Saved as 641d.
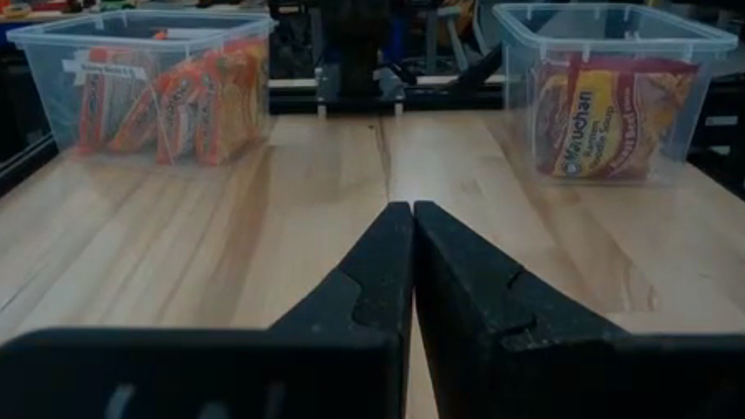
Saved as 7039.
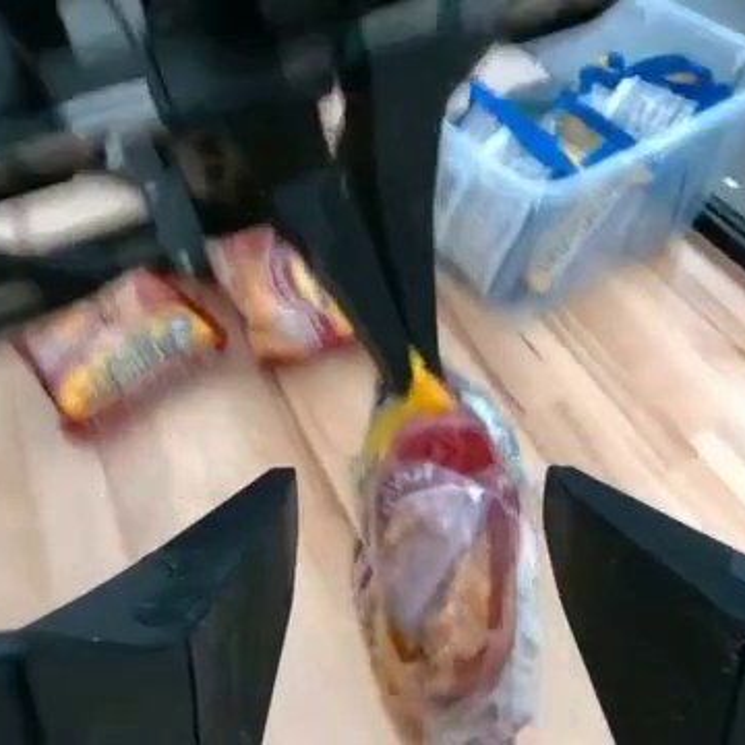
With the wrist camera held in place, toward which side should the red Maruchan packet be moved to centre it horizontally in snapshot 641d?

left

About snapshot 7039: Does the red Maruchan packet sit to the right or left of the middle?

left

